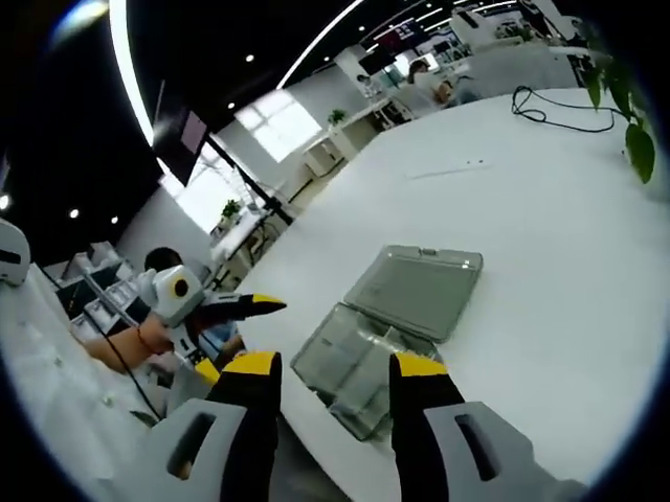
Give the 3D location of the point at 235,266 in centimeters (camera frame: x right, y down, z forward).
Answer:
(-151.2, 15.6, 309.2)

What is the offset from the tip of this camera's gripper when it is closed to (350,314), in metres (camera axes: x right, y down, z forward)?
(0.016, 0.017, 0.166)

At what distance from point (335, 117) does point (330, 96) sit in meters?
2.048

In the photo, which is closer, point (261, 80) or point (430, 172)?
point (430, 172)

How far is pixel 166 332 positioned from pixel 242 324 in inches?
14.29

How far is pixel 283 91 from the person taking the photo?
444.4 centimetres

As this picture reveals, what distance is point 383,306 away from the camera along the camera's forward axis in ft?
0.899

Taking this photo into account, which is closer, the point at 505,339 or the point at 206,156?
the point at 505,339

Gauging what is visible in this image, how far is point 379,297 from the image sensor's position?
0.291 m

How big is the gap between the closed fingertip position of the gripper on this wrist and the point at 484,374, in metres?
0.154

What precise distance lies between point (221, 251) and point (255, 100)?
4.430 m

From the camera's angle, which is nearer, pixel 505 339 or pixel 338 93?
pixel 505 339

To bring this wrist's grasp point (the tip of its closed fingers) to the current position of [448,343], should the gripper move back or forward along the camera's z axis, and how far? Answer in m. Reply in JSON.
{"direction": "forward", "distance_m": 0.084}

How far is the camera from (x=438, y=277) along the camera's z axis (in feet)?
0.834

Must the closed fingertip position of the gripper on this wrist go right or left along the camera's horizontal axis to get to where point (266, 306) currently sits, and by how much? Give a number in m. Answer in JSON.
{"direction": "left", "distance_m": 0.100}

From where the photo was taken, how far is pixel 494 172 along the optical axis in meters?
0.329

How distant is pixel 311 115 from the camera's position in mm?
4860

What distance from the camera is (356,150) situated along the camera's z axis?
360.0 centimetres

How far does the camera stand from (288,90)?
4487 millimetres

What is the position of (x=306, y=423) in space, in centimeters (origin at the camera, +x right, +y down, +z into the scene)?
(-4.0, 22.7, 23.6)

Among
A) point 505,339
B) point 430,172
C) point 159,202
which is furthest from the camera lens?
point 159,202

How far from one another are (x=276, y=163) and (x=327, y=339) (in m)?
5.165

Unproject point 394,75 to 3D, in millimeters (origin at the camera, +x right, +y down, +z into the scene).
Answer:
(930, -2866, 2567)

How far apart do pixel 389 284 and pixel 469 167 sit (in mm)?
333

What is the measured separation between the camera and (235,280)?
3.525 meters

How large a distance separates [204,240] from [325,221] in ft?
14.628

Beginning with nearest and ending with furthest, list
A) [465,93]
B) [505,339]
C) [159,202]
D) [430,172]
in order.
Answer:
[505,339] → [430,172] → [465,93] → [159,202]
